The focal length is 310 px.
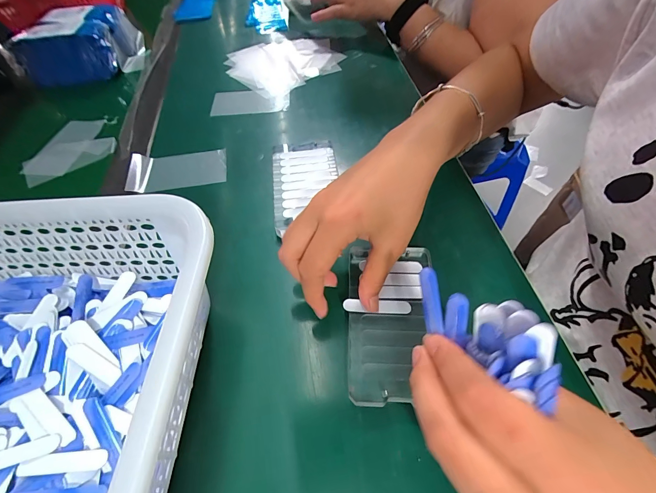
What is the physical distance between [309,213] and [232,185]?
0.160m

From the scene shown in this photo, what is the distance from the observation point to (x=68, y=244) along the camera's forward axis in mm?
229

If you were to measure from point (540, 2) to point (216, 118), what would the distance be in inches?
18.37

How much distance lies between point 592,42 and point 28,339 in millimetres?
455

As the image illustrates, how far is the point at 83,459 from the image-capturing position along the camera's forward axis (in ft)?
0.604

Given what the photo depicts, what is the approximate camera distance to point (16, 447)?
0.189m

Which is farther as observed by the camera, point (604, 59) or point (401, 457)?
point (604, 59)

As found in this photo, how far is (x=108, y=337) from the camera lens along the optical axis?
0.217 metres

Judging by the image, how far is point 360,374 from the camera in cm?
21.8

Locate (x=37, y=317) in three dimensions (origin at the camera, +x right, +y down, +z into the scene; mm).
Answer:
(-205, 50, 222)

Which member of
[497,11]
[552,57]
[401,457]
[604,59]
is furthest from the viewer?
[497,11]

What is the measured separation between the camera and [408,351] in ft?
0.725

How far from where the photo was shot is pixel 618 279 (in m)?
0.185

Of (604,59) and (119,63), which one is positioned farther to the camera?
(119,63)

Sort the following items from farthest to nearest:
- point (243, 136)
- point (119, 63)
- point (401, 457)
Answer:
point (119, 63) > point (243, 136) > point (401, 457)

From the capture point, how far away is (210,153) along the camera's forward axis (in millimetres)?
366

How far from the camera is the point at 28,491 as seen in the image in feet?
0.580

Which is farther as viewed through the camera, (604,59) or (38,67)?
(38,67)

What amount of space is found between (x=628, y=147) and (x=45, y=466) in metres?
0.384

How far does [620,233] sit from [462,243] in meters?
0.112

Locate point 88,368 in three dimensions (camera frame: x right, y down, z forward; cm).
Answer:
(-15.5, 7.9, 20.4)

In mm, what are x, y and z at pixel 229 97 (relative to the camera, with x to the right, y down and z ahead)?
(-133, -201, 427)

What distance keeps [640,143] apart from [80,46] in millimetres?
628
